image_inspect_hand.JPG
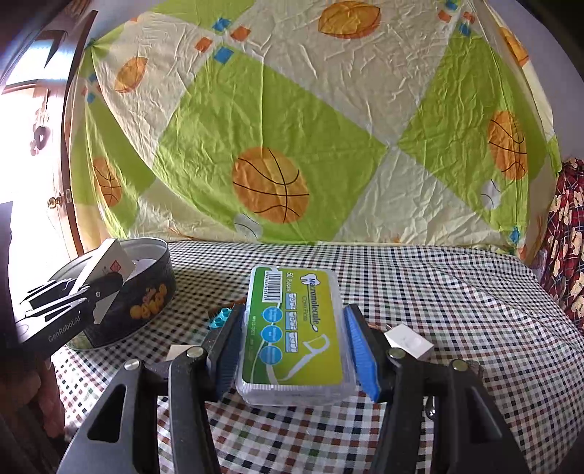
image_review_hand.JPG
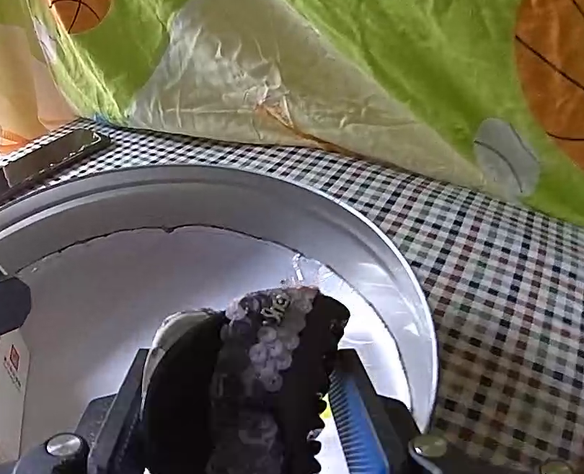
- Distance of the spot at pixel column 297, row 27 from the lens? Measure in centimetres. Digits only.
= 34.1
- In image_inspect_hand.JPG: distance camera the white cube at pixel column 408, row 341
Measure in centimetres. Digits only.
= 18.5
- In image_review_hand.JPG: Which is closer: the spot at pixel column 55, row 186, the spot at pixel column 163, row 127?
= spot at pixel column 55, row 186
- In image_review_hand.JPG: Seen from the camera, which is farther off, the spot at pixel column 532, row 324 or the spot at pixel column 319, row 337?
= spot at pixel column 532, row 324
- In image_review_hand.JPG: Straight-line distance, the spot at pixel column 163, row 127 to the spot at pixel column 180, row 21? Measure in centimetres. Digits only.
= 11.3
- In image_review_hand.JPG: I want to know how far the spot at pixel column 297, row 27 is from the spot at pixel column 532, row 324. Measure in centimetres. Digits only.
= 28.6
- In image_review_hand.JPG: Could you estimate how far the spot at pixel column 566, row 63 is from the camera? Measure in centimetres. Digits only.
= 24.8
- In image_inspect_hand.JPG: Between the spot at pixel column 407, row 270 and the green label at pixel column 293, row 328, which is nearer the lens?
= green label at pixel column 293, row 328
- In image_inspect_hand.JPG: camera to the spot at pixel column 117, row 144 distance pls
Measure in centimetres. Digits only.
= 43.3
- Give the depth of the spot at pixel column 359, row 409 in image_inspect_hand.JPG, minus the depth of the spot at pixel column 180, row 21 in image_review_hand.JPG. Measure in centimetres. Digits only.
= -23.2
